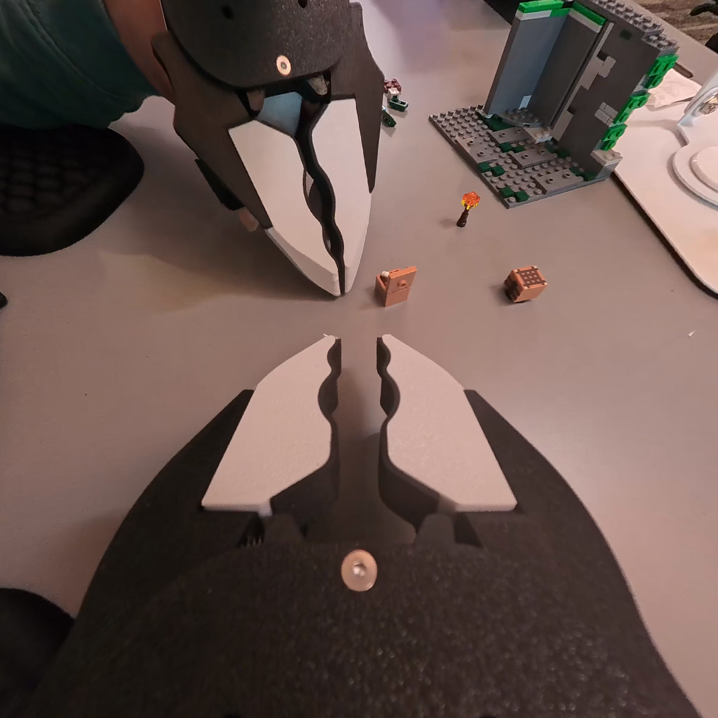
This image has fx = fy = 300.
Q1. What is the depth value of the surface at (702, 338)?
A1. 18.4 cm, roughly.

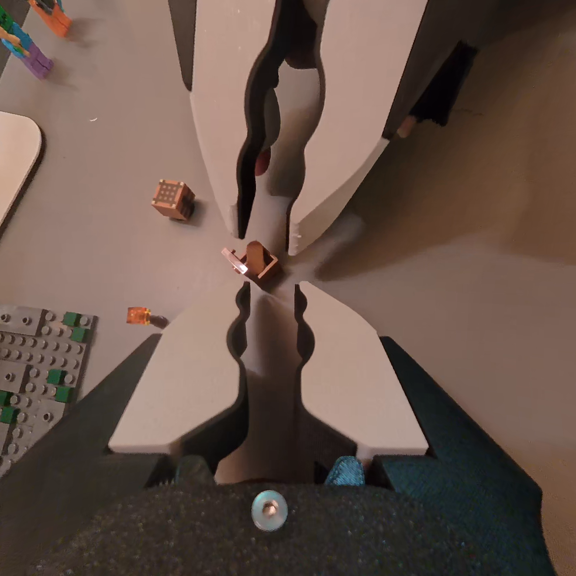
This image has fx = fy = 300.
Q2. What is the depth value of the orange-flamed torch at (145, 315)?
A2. 14.1 cm, roughly.

